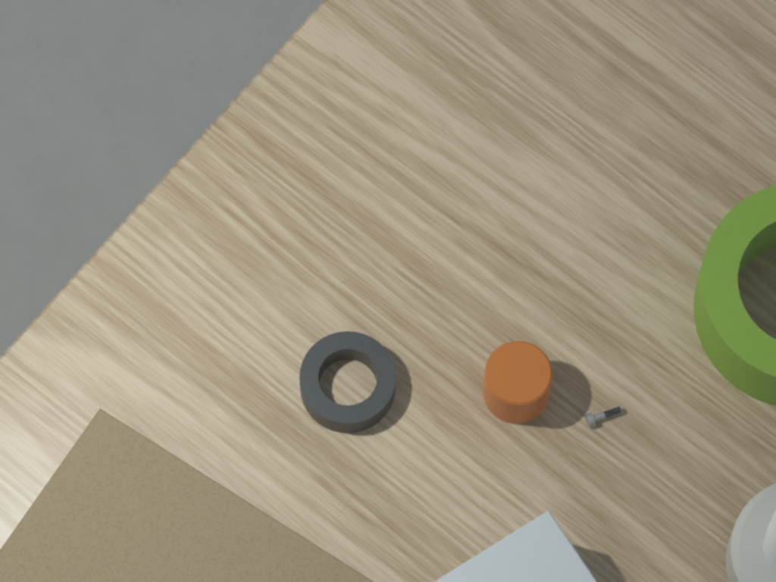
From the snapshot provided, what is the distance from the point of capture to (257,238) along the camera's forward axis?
1904 millimetres

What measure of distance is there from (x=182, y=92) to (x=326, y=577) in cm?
107.1

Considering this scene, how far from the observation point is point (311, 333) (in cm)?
188.6

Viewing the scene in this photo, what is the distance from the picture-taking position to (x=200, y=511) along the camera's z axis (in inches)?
71.82

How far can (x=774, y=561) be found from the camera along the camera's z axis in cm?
179.1

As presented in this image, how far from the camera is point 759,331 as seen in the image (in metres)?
1.84

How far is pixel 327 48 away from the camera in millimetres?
1941

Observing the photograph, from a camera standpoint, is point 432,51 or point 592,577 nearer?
point 592,577

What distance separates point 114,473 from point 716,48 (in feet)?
1.38

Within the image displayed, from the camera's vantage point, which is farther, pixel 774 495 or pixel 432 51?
pixel 432 51

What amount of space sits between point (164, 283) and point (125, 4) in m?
0.99

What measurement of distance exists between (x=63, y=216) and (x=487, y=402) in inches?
38.87

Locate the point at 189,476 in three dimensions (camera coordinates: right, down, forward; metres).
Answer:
(-0.106, 0.099, 1.830)

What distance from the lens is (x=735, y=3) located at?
6.403 feet

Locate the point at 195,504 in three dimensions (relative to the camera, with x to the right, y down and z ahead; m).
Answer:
(-0.103, 0.114, 1.825)

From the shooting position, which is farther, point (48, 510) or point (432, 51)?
point (432, 51)

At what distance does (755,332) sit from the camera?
1.84 metres
